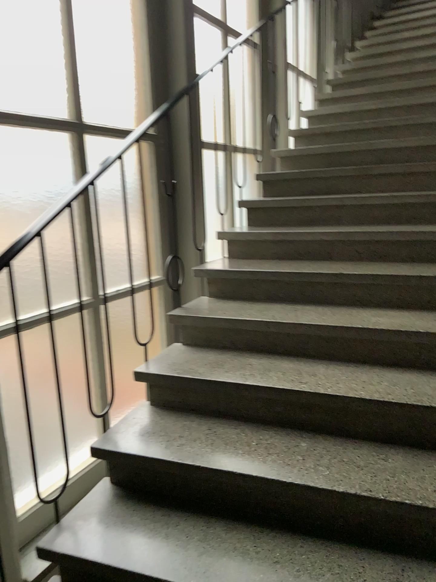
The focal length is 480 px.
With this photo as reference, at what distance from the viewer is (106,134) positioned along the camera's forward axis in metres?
2.47

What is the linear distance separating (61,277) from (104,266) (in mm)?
238

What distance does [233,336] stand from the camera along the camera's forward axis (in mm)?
2135

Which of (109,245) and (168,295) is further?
(168,295)

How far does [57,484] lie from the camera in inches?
83.5

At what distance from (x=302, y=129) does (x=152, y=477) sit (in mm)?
2911

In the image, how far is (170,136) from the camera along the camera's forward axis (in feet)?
9.42

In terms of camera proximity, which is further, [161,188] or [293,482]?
[161,188]

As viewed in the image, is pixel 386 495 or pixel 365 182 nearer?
pixel 386 495

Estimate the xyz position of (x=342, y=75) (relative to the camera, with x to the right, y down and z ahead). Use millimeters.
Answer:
(1204, -2003, 4629)

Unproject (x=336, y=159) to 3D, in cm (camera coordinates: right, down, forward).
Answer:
(79, -83, 321)

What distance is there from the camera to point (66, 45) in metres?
2.20

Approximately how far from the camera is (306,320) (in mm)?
2043

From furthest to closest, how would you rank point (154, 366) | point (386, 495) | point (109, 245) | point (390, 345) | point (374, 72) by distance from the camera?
point (374, 72) → point (109, 245) → point (154, 366) → point (390, 345) → point (386, 495)

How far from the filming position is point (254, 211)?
313cm

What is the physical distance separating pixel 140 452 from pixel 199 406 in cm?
34

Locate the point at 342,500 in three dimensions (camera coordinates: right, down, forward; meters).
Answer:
(0.37, 0.63, 1.42)

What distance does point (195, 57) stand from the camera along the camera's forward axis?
9.88 ft

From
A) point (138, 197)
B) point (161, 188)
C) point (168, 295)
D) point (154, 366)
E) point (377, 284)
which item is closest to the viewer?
point (154, 366)

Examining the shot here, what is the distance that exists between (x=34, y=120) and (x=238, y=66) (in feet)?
6.90

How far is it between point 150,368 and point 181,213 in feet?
4.12

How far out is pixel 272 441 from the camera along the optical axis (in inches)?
65.5

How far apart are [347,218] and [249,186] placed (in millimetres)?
864
